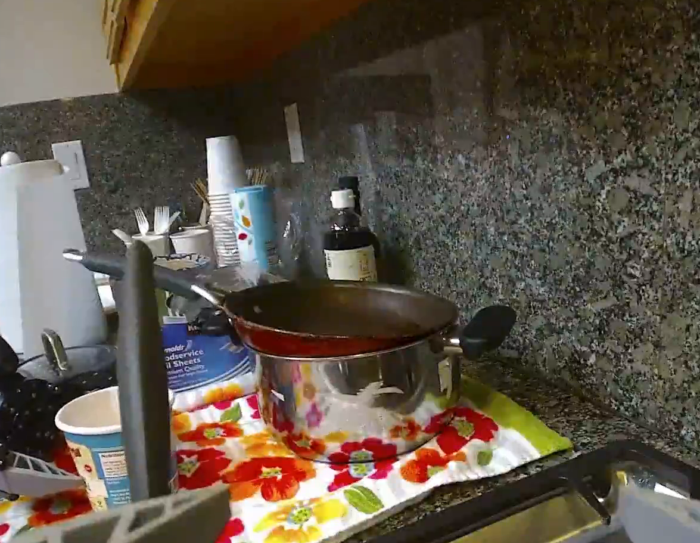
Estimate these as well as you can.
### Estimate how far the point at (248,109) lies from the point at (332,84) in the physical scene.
~53.8 cm

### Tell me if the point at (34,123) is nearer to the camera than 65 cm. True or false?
False

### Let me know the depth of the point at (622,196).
~46.3 cm

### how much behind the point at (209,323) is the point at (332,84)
~33.0 cm

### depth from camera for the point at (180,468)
~51.1 cm

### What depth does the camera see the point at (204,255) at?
~137.5 cm

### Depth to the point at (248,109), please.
~147.8 cm

